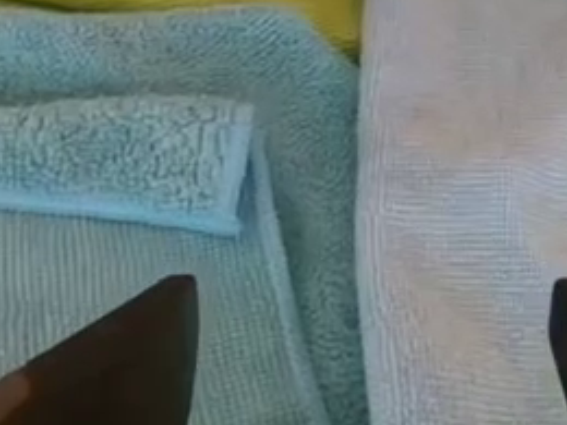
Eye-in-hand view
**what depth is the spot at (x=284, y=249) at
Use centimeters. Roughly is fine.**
19 centimeters

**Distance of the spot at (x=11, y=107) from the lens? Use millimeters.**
189 millimeters

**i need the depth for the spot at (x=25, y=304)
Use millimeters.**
174 millimeters

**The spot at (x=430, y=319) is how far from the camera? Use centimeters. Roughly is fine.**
18 centimeters

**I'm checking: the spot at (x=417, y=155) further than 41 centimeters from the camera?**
no

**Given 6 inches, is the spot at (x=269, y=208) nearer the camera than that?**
no

